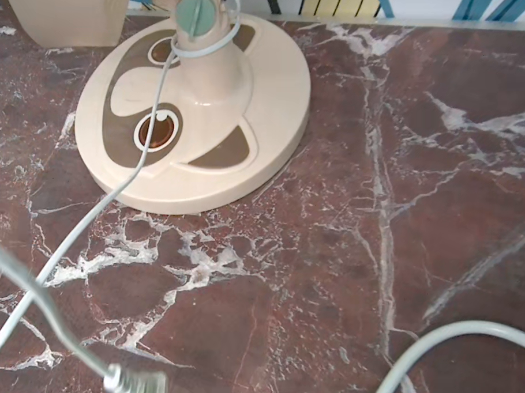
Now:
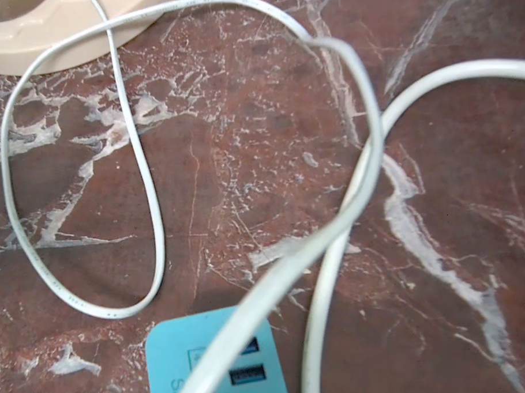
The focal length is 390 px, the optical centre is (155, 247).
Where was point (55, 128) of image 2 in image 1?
[154, 251]
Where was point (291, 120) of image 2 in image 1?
[338, 314]
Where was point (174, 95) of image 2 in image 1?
[251, 256]
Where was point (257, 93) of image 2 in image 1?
[317, 278]
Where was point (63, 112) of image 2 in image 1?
[163, 239]
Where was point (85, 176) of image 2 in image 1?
[168, 302]
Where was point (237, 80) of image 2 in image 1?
[304, 261]
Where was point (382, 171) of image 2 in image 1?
[399, 388]
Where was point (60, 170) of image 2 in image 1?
[151, 290]
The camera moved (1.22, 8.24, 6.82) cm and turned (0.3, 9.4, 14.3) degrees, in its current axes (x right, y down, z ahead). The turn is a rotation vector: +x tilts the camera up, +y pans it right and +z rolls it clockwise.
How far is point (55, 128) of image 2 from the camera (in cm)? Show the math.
Same point in image 1: (154, 251)
Lens distortion: small, but non-square pixels can throw off triangulation
Depth: about 24.8 cm
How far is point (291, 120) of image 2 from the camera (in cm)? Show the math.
Same point in image 1: (338, 314)
Lens distortion: small, but non-square pixels can throw off triangulation
Depth: about 21.3 cm
